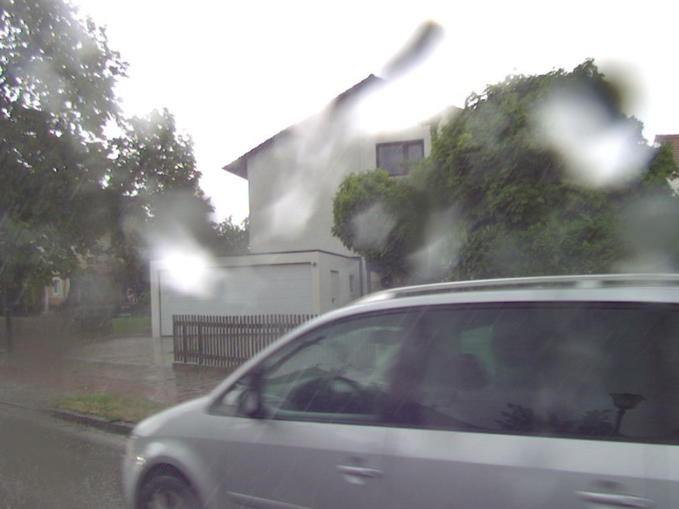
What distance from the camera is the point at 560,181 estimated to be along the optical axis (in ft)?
30.3

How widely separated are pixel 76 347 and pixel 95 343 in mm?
1158

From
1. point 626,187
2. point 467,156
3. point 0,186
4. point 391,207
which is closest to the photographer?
point 626,187

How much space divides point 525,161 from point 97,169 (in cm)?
2183

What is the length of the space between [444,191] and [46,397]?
7.31 meters

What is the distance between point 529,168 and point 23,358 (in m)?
15.8

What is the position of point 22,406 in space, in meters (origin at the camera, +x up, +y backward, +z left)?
(-2.39, -10.65, 5.13)

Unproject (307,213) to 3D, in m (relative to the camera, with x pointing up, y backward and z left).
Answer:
(1.61, -27.89, 1.30)

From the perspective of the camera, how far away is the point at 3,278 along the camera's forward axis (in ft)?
75.1

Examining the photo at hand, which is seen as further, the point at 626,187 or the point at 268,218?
the point at 268,218

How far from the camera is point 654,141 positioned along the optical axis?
33.0 ft

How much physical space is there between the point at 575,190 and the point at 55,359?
568 inches

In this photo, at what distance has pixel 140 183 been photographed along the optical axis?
2450 cm

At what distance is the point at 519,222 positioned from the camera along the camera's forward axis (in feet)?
30.5

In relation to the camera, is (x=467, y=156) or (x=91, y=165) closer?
(x=467, y=156)

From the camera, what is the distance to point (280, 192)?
92.7 ft

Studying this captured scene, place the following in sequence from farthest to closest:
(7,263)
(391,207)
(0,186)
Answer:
(0,186)
(7,263)
(391,207)

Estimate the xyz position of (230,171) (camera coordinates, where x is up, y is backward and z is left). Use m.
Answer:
(3.41, -29.08, 4.66)

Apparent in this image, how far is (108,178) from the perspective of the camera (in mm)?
30047

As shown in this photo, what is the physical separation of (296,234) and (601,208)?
19.6 meters

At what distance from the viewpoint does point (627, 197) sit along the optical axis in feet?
30.0

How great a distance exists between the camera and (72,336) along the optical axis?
21064mm

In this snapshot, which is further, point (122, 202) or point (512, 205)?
point (122, 202)
